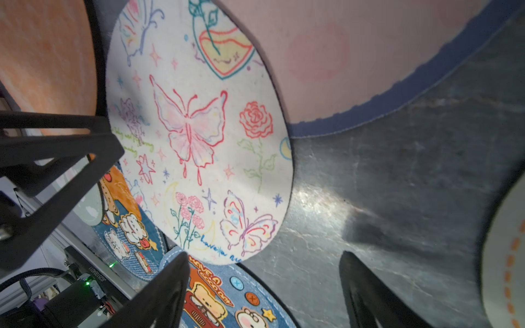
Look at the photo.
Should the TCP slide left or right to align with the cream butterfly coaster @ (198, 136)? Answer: Left
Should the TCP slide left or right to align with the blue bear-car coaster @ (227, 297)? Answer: Left
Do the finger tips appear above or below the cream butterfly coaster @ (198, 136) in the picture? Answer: Below
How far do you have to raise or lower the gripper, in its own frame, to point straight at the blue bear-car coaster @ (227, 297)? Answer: Down: 10 cm
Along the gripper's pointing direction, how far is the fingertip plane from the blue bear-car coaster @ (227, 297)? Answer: 4 cm
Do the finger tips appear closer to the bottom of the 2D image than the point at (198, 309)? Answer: No
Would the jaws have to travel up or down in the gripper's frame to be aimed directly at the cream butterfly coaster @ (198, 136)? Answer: Up
